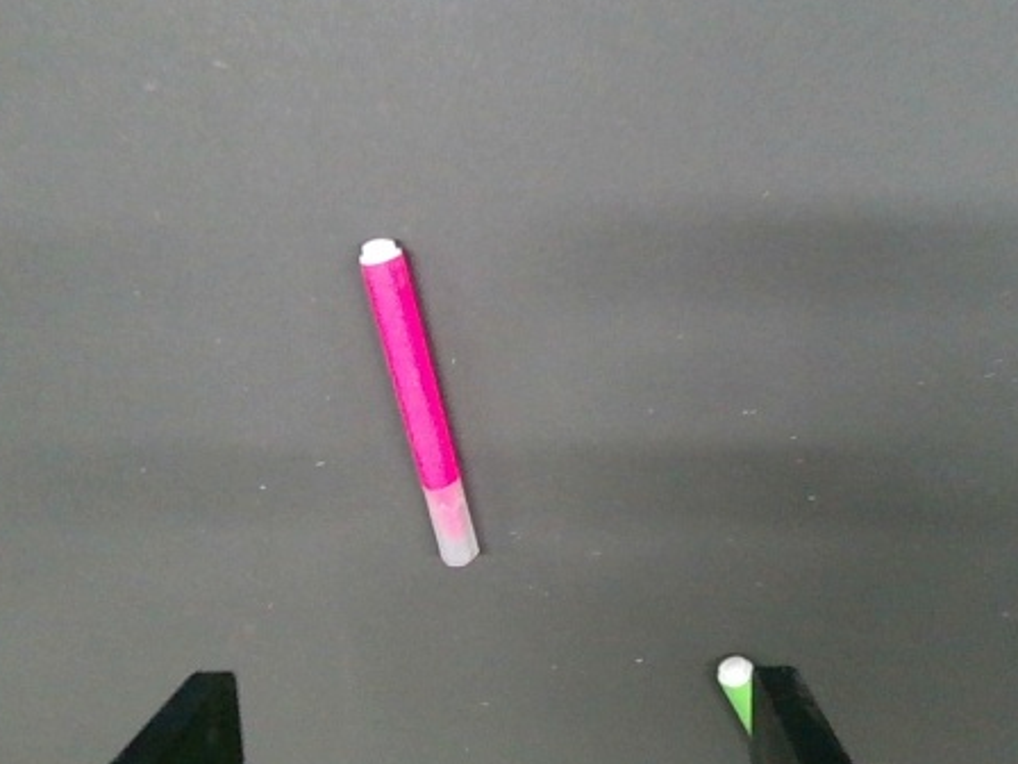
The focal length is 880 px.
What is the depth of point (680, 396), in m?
0.335
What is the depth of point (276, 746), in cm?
41.1
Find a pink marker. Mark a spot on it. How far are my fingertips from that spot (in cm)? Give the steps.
Where the fingertips would meet: at (499, 727), depth ~ 16.4 cm
Pink marker: at (382, 264), depth ~ 31.1 cm
Forward = object depth - fingertip depth = 31.1 - 16.4 = 14.7 cm
Right of the fingertips ~ -5.0 cm
Down from the fingertips ~ -10.8 cm
Total distance = sqrt(forward**2 + right**2 + down**2) = sqrt(14.7**2 + (-5.0)**2 + (-10.8)**2) = 18.9 cm
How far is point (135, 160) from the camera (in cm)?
31.0
